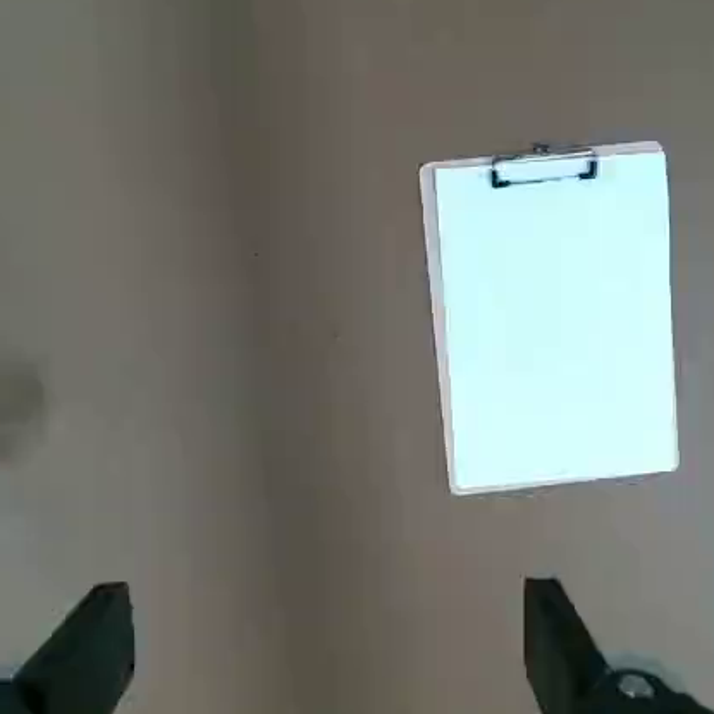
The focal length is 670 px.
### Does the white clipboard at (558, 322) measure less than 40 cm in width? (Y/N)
Y.

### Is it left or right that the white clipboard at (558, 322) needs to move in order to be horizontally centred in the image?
Left.

